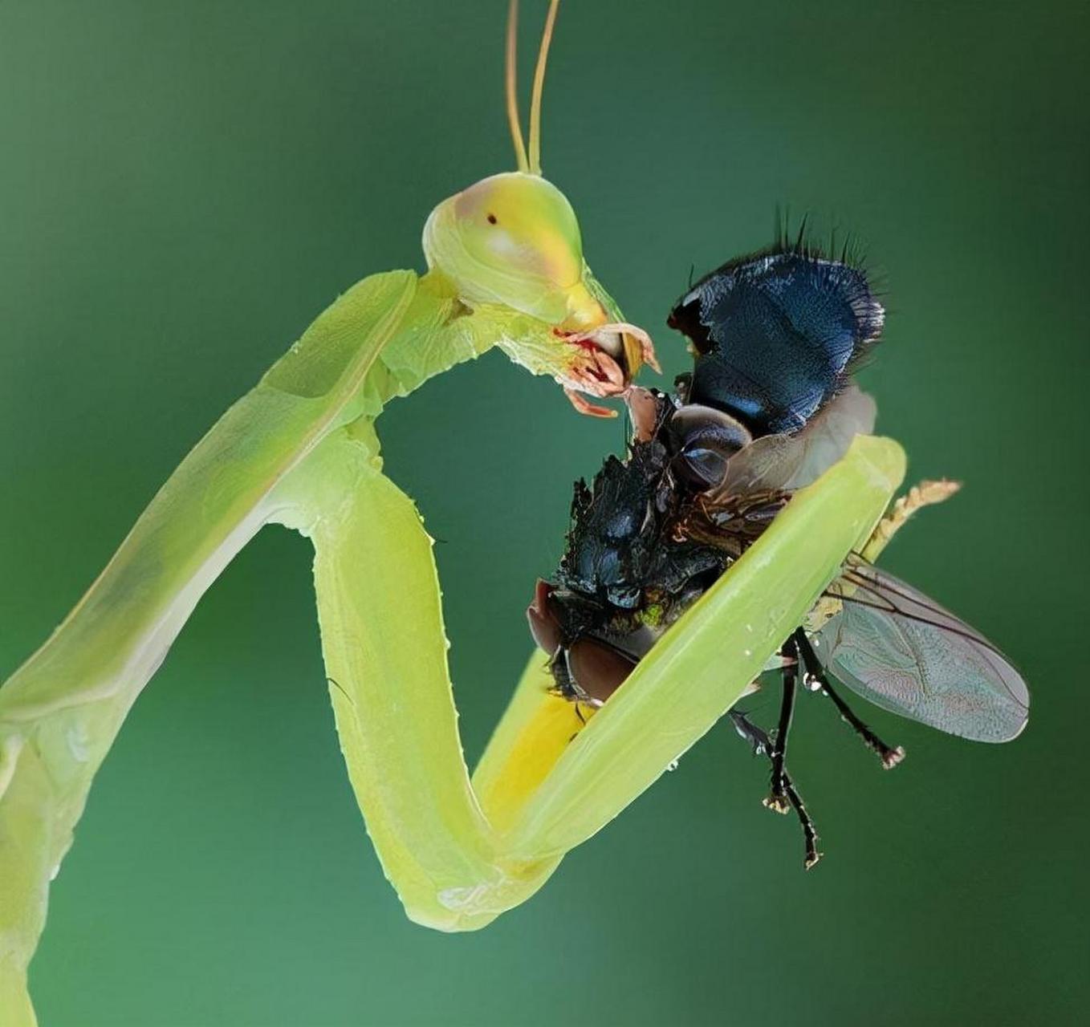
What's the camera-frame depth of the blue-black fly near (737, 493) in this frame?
Depth: 0.042 m.
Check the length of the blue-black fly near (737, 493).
It's about 0.012 m long.
